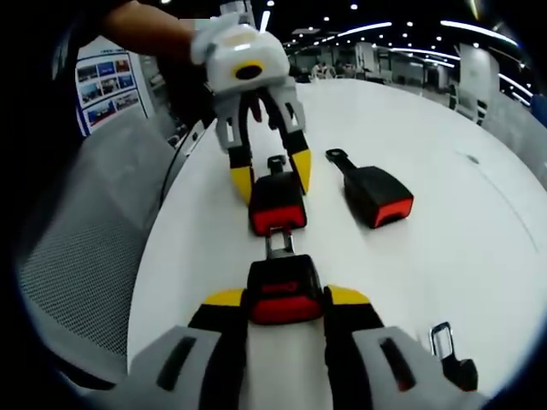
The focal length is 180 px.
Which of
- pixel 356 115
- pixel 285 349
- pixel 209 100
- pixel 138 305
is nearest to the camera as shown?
pixel 285 349

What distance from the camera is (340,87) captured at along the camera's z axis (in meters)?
0.795

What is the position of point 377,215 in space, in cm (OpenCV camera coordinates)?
(8.2, 0.5, 13.6)

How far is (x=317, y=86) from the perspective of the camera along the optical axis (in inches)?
34.56

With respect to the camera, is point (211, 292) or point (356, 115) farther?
point (356, 115)

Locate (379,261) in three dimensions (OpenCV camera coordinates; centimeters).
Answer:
(8.2, 4.3, 12.9)

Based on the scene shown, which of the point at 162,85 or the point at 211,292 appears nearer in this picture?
the point at 211,292

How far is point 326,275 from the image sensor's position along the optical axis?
0.131 meters

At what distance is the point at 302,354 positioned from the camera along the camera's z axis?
9.1 centimetres

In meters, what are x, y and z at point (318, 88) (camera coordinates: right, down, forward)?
(0.217, -0.680, 0.827)

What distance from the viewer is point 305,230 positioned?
6.56 inches

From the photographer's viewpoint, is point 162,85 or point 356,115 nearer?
point 356,115

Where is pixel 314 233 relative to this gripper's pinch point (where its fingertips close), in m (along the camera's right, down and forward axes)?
(0.028, -0.040, 0.037)

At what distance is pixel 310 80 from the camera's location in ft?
3.604

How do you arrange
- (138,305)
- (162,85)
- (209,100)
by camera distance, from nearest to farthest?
(138,305) < (209,100) < (162,85)

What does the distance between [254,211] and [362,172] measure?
117 mm

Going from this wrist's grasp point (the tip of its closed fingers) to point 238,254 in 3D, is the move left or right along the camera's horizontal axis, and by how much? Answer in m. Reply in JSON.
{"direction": "left", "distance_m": 0.041}

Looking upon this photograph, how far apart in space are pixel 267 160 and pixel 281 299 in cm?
22.0

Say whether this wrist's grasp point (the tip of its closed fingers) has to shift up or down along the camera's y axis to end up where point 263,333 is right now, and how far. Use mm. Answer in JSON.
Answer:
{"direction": "down", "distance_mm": 26}

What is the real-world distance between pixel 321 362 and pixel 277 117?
22.6cm

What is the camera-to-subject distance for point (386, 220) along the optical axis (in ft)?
0.465

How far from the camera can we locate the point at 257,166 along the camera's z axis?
26.7cm

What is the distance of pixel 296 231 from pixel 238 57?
0.525 feet

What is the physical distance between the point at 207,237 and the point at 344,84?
118.5 centimetres

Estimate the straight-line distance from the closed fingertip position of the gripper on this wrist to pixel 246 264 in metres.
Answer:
0.044

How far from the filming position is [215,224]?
193mm

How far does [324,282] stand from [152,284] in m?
0.171
